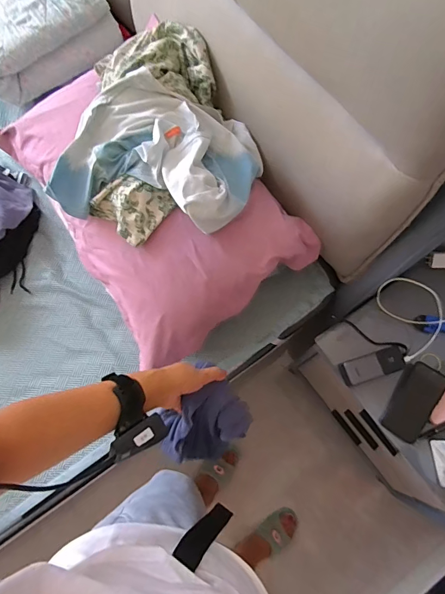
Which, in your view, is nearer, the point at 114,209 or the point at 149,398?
the point at 149,398

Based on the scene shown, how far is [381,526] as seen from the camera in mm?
1406

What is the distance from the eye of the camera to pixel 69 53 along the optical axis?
1085 mm

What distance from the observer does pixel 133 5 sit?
1.003 meters

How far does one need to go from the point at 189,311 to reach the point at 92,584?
533mm

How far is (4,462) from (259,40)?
774 mm

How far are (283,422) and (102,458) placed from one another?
2.352ft

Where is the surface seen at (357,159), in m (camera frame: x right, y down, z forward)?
(0.244, -0.247, 0.665)

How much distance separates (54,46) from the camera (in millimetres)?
1052

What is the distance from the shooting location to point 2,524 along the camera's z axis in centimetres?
85.2

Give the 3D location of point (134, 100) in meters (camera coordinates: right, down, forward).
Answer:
(-0.170, -0.381, 0.723)

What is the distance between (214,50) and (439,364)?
33.92 inches

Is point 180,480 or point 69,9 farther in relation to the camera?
point 69,9

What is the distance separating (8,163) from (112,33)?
1.621 feet

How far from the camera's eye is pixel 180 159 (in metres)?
0.678

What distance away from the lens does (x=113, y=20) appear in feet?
3.569

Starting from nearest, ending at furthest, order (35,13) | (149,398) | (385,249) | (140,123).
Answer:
(149,398)
(140,123)
(385,249)
(35,13)

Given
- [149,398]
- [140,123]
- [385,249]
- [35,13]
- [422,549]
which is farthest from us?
[422,549]

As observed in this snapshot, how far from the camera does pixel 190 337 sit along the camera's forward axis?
0.768 meters

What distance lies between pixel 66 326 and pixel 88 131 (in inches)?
19.85

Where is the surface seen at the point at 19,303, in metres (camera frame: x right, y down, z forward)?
(-0.544, 0.016, 1.017)

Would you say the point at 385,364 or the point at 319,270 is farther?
the point at 319,270

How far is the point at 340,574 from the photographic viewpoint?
4.159 feet
